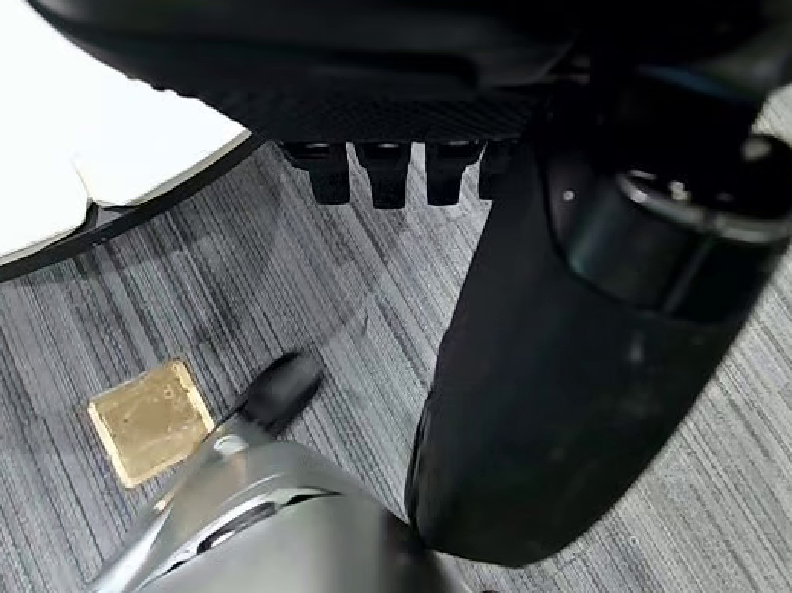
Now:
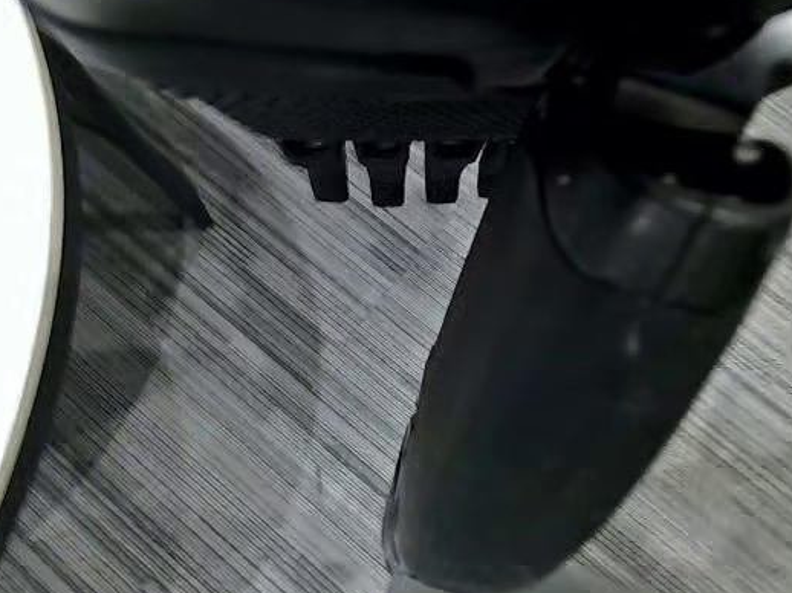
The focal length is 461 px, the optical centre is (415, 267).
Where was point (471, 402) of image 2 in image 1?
on the gripper
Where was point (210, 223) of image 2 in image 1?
hidden
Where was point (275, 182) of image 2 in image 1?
hidden
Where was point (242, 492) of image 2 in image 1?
[312, 313]
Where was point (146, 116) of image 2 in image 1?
hidden
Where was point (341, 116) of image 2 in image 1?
on the gripper
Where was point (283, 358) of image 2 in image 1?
[378, 230]
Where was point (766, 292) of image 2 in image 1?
[786, 343]
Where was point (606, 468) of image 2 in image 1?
on the gripper
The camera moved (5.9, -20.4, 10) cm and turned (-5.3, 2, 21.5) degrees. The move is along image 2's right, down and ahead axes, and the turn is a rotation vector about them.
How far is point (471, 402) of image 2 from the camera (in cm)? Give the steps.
Same point in image 1: it moves with the camera, so can't triangulate
Depth ≈ 6.8 cm
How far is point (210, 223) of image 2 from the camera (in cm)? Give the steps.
Same point in image 1: hidden, so can't triangulate
Depth ≈ 62.1 cm
